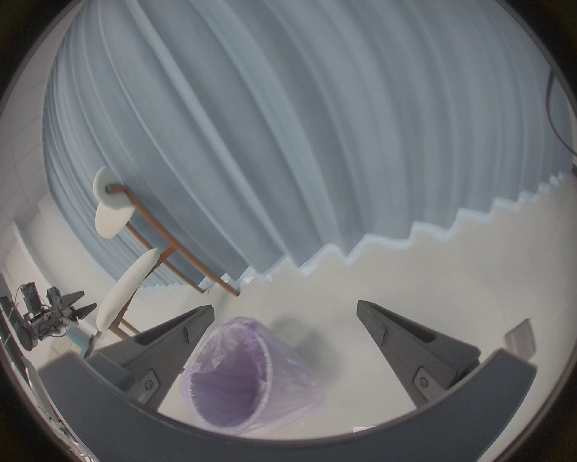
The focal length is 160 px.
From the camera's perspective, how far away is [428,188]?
362 mm

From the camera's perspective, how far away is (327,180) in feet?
1.28

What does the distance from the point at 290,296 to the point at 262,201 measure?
373 mm

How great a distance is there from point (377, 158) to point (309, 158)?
18.3 centimetres

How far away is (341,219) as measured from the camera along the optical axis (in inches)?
18.45

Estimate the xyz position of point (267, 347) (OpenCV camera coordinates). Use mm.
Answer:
(-36, 201, 232)

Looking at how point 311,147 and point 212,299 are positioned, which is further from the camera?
point 212,299

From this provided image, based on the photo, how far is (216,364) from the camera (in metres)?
0.26

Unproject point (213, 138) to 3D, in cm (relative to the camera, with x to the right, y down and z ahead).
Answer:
(-19.7, -24.6, 35.3)

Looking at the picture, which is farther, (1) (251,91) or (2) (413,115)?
(1) (251,91)

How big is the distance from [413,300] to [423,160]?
1.283 ft

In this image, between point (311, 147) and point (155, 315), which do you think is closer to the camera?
point (311, 147)

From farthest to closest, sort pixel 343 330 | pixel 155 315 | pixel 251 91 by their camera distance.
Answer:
pixel 155 315, pixel 343 330, pixel 251 91

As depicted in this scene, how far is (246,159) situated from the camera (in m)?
0.40

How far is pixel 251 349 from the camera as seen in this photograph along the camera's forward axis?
0.25 m

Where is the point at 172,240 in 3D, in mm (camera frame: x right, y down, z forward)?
(-440, 33, 514)

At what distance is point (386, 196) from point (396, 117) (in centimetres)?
22.3

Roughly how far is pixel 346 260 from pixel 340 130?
1.454 ft

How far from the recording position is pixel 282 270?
0.71 m

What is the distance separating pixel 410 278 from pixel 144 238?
1.17 meters

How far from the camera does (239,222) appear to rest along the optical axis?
1.925 feet

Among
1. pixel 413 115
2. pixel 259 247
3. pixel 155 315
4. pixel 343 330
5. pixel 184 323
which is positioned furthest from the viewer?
pixel 155 315

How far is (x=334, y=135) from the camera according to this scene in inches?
14.29
